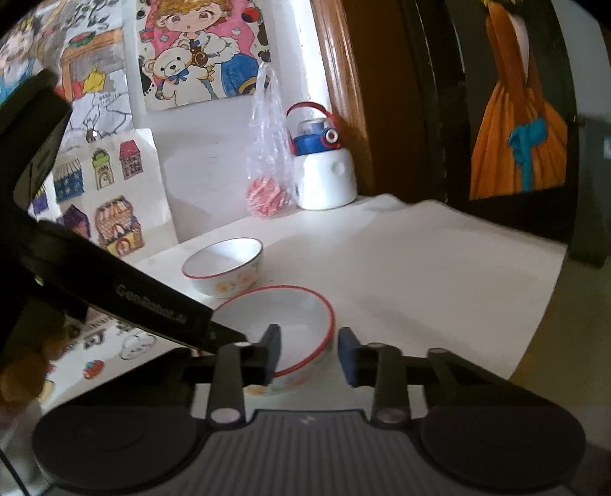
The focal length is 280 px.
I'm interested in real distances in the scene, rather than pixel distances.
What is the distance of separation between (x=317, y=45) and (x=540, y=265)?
56.7 centimetres

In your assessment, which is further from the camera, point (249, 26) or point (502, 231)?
point (249, 26)

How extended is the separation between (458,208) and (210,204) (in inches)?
24.76

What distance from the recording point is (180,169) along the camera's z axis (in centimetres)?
45.0

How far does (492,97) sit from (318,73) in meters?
0.511

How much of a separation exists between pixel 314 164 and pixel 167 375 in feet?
1.425

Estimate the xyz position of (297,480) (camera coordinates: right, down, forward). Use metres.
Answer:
(-0.002, 0.036, 0.037)

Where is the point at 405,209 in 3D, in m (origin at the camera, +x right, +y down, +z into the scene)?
(0.151, -0.087, 0.418)

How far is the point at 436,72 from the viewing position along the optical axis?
528mm

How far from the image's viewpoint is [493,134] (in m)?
0.620

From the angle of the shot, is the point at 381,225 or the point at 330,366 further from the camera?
the point at 381,225

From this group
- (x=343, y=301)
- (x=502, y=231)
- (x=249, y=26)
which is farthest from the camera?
(x=249, y=26)

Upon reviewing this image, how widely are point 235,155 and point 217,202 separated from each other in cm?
9.9

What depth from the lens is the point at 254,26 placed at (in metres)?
0.425

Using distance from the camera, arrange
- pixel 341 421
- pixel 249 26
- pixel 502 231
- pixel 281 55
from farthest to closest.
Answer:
1. pixel 281 55
2. pixel 249 26
3. pixel 502 231
4. pixel 341 421

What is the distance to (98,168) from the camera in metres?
0.356

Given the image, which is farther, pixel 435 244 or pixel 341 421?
pixel 435 244

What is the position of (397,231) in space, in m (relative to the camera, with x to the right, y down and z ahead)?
(0.115, -0.043, 0.353)

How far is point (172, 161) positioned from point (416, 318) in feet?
1.503

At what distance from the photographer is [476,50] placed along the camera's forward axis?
0.506 meters

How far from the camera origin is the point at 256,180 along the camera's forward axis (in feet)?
1.567

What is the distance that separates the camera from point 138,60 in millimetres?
329

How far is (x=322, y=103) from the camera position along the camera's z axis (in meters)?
0.535
